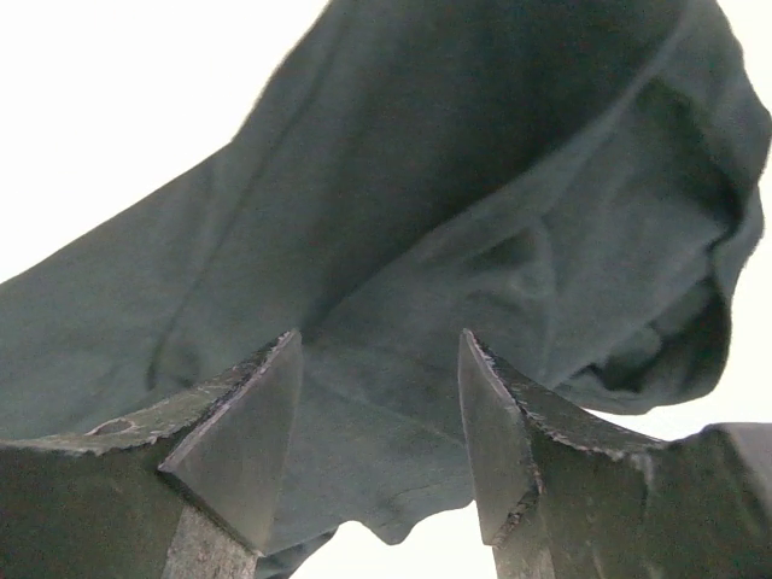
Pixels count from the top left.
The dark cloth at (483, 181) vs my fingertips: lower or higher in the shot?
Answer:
In the shot, the dark cloth at (483, 181) appears higher than the fingertips.
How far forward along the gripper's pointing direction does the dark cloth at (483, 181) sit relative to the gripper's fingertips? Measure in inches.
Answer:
Approximately 2.2 in.
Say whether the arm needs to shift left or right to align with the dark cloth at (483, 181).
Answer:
It's right for the dark cloth at (483, 181).
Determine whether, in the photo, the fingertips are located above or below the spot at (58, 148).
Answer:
In the photo, the fingertips are below the spot at (58, 148).
